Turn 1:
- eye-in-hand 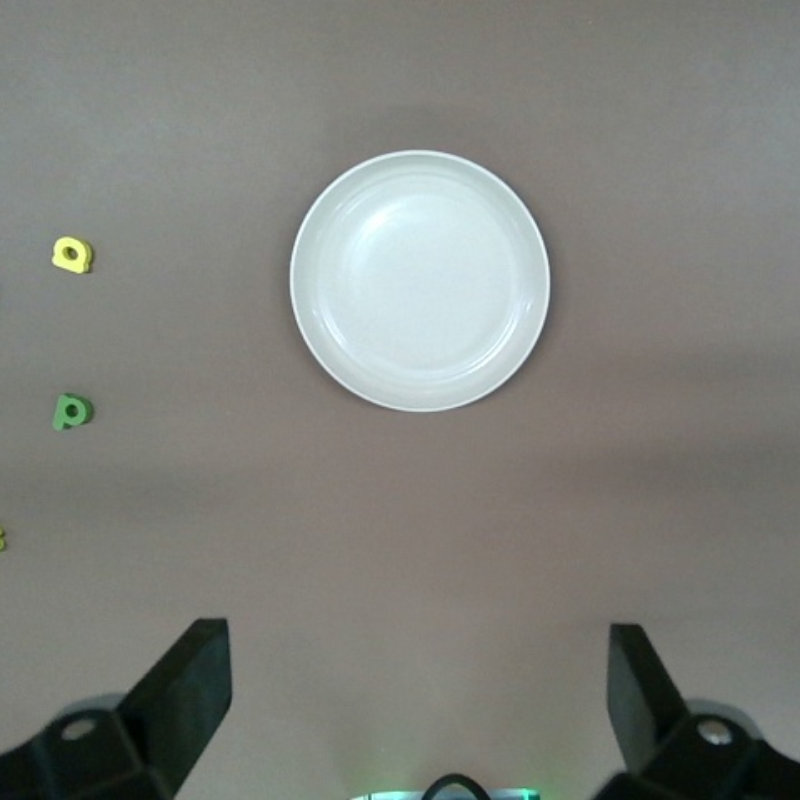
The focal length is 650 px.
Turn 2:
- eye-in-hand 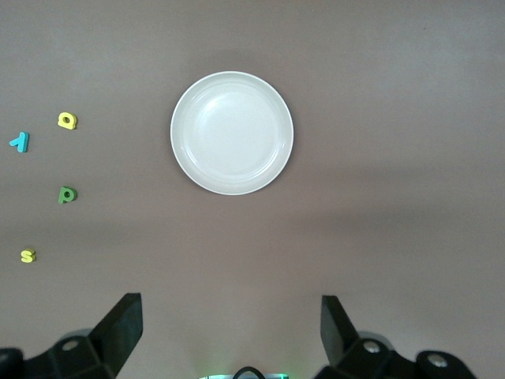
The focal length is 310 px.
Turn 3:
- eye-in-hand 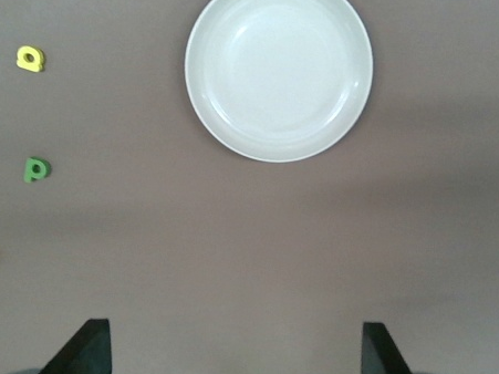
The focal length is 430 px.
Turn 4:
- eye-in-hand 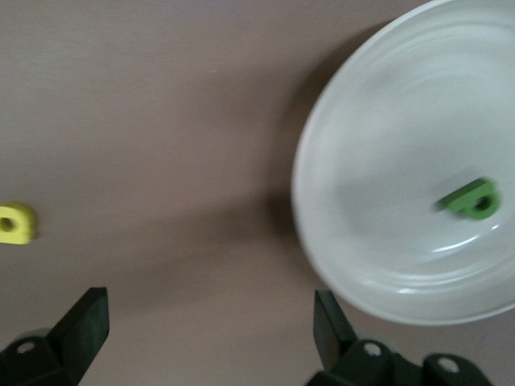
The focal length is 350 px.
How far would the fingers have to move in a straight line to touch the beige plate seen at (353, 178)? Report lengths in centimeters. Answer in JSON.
{"value_cm": 11.0}
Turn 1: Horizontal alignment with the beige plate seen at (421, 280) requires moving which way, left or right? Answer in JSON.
{"value": "left"}
